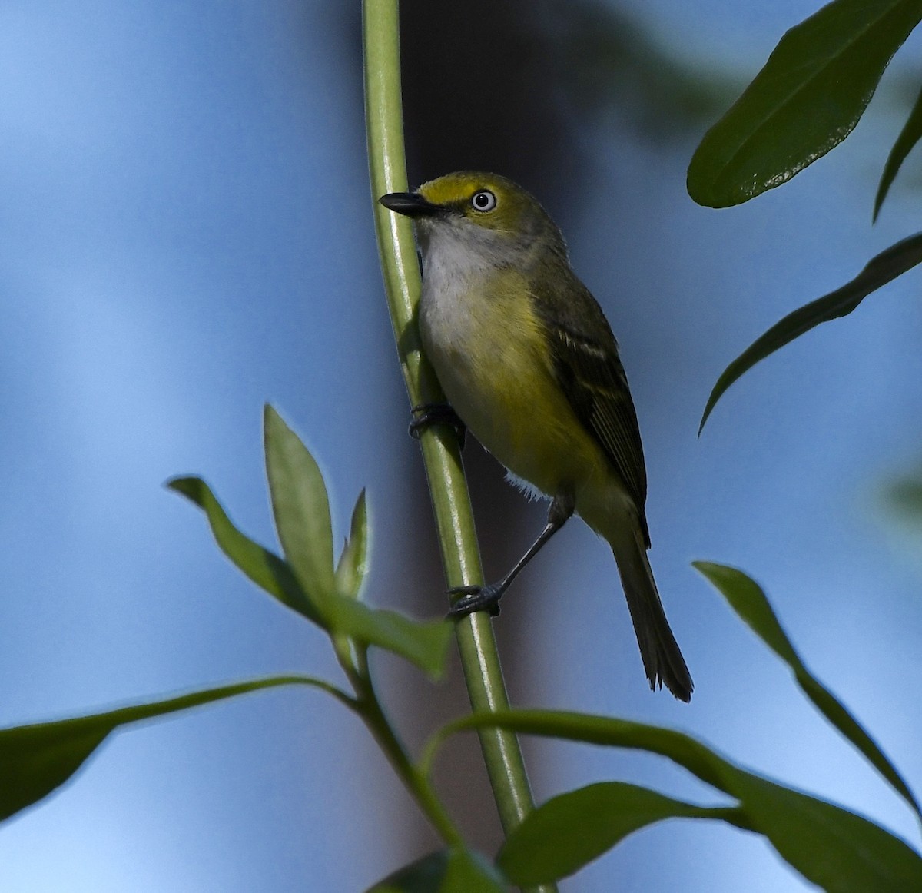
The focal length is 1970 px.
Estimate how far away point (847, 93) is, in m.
0.17
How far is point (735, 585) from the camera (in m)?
0.15
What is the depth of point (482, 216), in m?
0.41
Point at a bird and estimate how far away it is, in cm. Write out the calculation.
Location: (538, 381)
Edge pixels: (449, 174), (678, 698)
Apparent size = sqrt((678 - 449)**2 + (698 - 174)**2) = 572 px
Real size ~ 11.5 cm
Distance = focal length * real size / apparent size = 1970 * 11.5 / 572 = 39.6 cm
